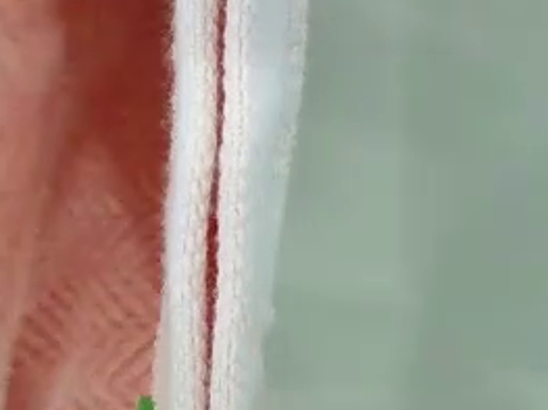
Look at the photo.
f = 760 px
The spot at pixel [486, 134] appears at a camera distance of four hundred eighty-nine millimetres.
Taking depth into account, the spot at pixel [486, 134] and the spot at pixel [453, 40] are sixty-five millimetres apart.
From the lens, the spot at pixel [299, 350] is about five hundred twenty-five millimetres away.
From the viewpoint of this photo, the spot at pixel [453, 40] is four hundred eighty-five millimetres away.
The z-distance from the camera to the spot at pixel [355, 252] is five hundred eleven millimetres.
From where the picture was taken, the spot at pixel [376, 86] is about four hundred ninety-five millimetres away.
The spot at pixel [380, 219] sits five hundred six millimetres from the camera.
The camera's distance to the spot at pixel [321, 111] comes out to five hundred two millimetres.
